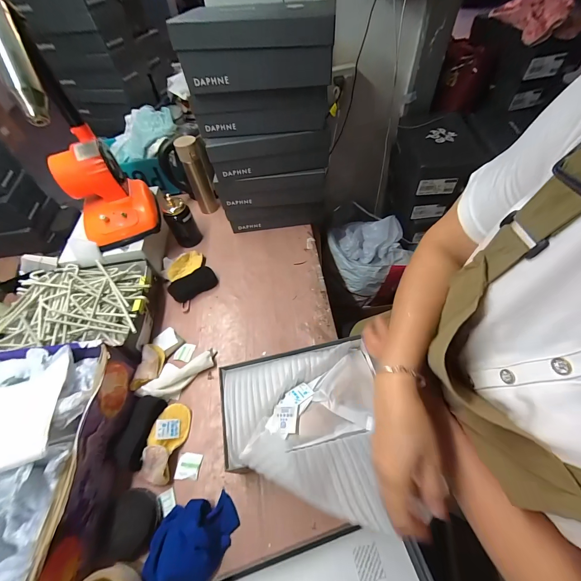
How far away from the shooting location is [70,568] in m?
0.416

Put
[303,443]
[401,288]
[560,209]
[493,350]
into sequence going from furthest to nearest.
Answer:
[303,443], [401,288], [493,350], [560,209]

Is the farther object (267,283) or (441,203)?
(441,203)

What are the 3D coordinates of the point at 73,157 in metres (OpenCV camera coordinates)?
(-0.506, -0.310, 0.637)

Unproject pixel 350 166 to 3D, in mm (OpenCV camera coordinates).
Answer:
(210, -438, 974)

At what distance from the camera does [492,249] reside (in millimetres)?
239

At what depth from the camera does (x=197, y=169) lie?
814mm

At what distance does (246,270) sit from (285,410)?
42.0 centimetres

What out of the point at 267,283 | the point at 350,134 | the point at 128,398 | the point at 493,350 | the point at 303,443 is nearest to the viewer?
the point at 493,350

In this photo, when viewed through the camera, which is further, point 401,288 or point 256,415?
point 256,415

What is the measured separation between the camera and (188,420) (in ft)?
1.854

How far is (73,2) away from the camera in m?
0.789

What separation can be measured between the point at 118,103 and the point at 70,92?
0.170m

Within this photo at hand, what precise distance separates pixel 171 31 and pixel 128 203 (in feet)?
1.315

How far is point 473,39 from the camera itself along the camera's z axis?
0.855 meters

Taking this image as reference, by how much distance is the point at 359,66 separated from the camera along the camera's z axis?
0.793m

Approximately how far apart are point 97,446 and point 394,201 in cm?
110.5

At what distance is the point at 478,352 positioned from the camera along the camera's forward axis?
254mm

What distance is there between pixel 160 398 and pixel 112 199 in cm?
52.2

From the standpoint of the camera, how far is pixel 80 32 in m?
0.840

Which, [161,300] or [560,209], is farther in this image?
[161,300]

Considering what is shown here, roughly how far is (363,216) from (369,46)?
489 millimetres

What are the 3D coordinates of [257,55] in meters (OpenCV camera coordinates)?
(-0.062, -0.439, 0.515)
